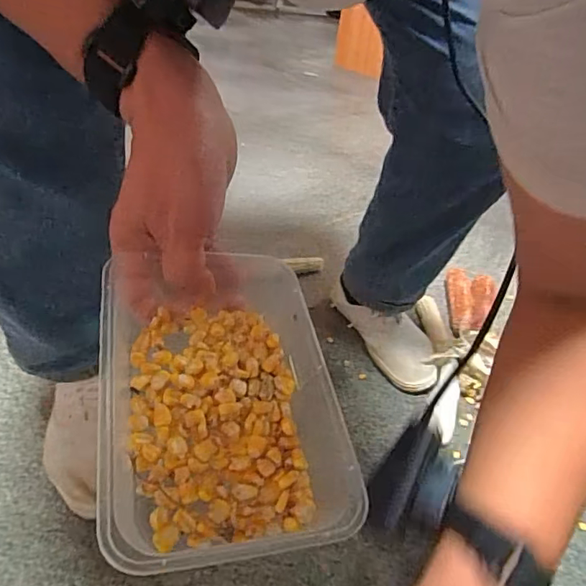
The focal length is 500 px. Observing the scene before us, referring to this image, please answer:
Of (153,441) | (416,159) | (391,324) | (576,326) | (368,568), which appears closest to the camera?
(153,441)

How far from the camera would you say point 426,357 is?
717 millimetres

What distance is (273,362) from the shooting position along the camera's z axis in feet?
0.908

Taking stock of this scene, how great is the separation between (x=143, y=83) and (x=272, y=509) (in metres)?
0.217

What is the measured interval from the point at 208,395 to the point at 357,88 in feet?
6.736

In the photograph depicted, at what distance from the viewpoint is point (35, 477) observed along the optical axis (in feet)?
1.767

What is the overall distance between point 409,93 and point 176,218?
13.53 inches

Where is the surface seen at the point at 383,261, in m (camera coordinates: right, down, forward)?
(0.120, -0.042, 0.664)

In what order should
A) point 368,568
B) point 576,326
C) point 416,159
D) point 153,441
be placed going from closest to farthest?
point 153,441, point 576,326, point 368,568, point 416,159

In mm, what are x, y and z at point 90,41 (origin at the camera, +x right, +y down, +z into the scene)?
(-103, -128, 255)

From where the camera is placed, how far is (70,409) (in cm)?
54.0

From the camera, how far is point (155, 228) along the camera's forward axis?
261mm

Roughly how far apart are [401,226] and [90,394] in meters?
0.410

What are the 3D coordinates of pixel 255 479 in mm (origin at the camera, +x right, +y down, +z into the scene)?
(-18, 88, 237)

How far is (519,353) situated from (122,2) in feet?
0.973

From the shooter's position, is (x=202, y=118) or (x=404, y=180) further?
(x=404, y=180)

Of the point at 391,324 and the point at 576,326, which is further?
the point at 391,324

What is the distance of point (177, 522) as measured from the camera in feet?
0.723

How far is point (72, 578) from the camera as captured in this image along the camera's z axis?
46.0 cm

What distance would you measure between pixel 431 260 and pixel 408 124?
184mm

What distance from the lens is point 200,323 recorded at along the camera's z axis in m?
0.298

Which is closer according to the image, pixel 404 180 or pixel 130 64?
pixel 130 64

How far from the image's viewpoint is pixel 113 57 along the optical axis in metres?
0.253
